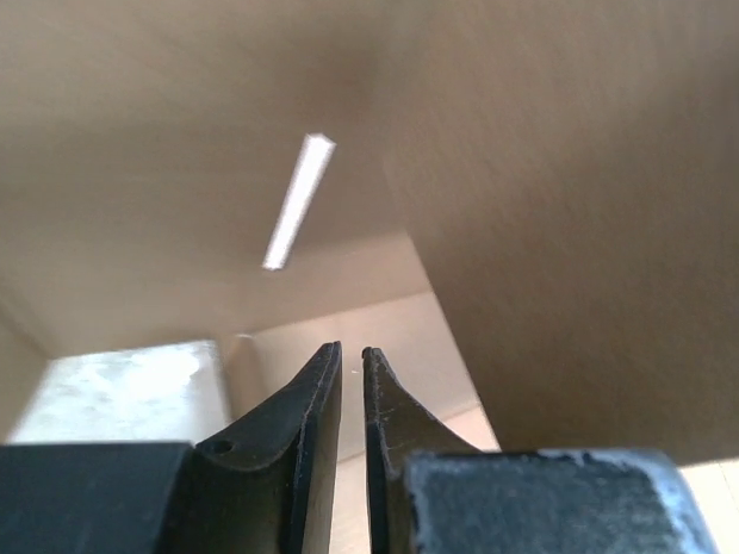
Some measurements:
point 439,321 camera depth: 226 mm
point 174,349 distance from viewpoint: 176 mm
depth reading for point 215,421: 173 mm
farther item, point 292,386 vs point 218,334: Point 218,334
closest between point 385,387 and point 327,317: Point 385,387
